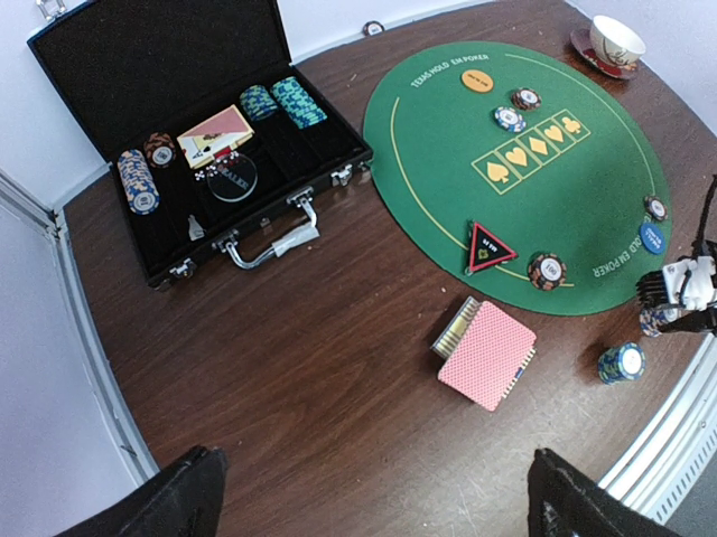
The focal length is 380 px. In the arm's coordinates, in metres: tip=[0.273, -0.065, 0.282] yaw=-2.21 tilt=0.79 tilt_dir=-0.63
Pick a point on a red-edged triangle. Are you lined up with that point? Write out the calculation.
Red-edged triangle: pixel (489, 251)
Where the gripper would land if lowered vertically: (371, 434)
Gap right in the picture ≈ 0.128 m
Gap up in the picture ≈ 0.191 m
Picture right, in the arm's axes = (cos(yaw), sin(yaw)) = (cos(-2.21), sin(-2.21)) = (-0.597, -0.803)
Picture up, in the arm's axes = (-sin(yaw), cos(yaw)) = (0.803, -0.597)
Move = gap right × picture right + gap up × picture up = 0.128 × (-0.597, -0.803) + 0.191 × (0.803, -0.597) = (0.077, -0.217) m
Goal = tip + move = (0.273, -0.065) + (0.077, -0.217) = (0.350, -0.282) m
Length of the move = √(0.077² + (-0.217)²) = 0.230 m
Lined up (within 0.02 m)? 0.230 ≥ 0.02, so no
